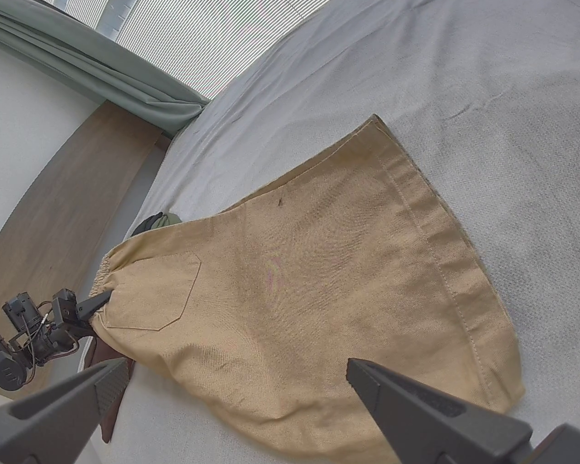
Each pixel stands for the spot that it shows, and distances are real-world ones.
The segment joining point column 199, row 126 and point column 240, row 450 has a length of 108.1 cm.
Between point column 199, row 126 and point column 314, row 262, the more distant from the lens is point column 199, row 126.
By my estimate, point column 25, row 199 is 56.8 cm from the camera.
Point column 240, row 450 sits 15.3 cm from the camera.
